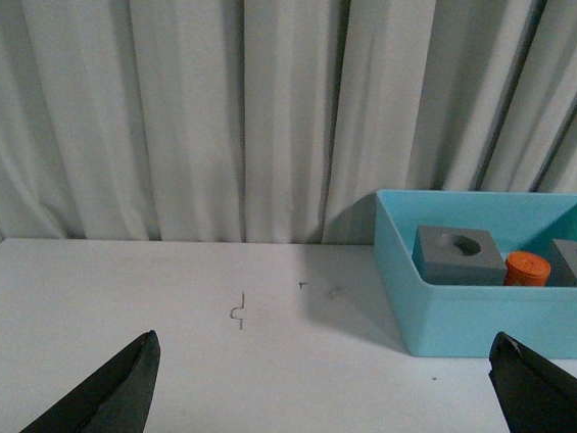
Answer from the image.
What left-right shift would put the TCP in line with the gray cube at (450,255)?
Just about 192 millimeters right.
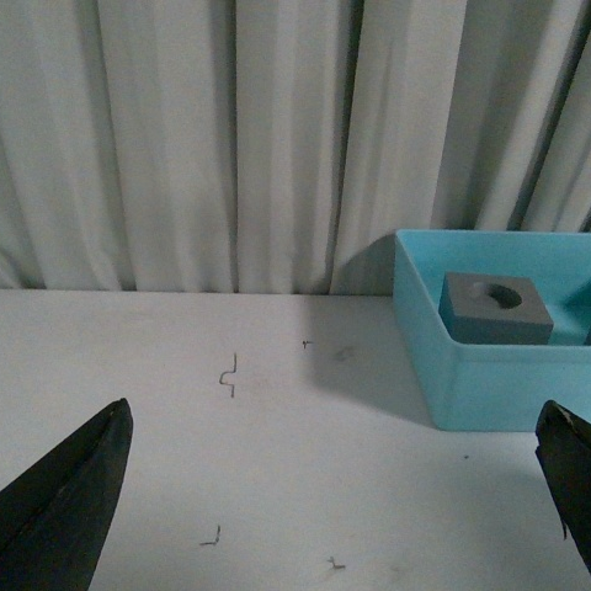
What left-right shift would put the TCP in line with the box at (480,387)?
Just about 162 millimeters right.
